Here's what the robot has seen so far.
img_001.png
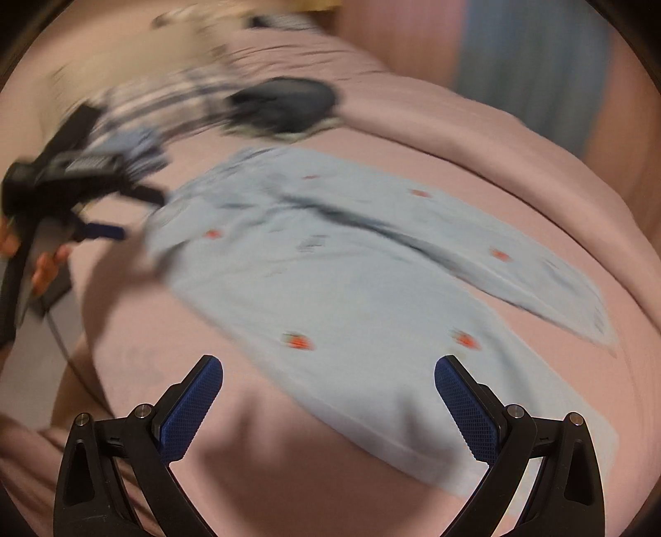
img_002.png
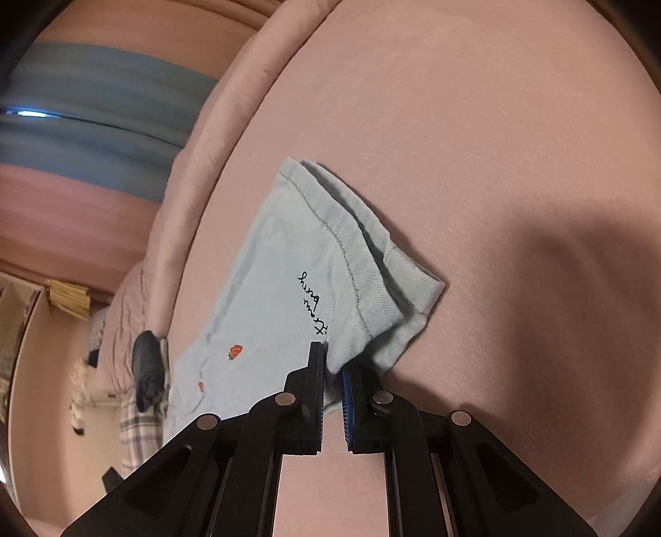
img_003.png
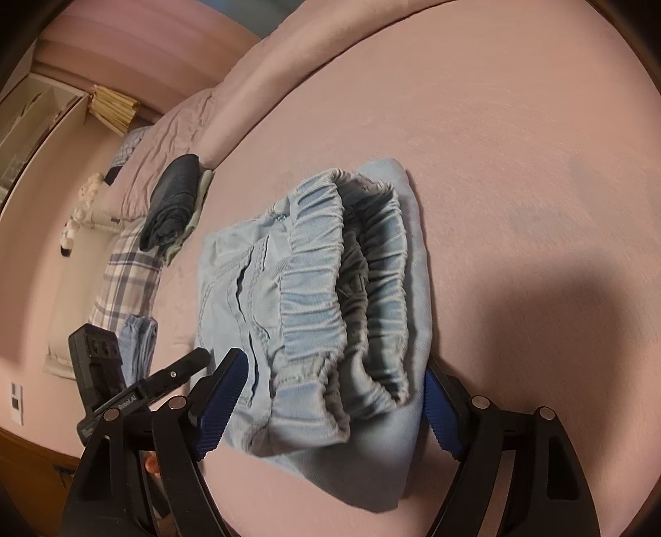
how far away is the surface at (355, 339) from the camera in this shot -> The depth of the surface at (355, 339) is 0.098 m.
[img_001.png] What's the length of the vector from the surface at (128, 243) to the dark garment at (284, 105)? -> The distance of the surface at (128, 243) from the dark garment at (284, 105) is about 0.405 m.
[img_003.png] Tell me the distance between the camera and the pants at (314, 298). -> Measured from the camera, the pants at (314, 298) are 0.098 m away.
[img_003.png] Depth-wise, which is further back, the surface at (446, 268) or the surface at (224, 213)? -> From the camera's viewpoint, the farther of the surface at (446, 268) and the surface at (224, 213) is the surface at (224, 213).
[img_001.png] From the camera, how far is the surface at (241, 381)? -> The surface at (241, 381) has a depth from the camera of 0.161 m.
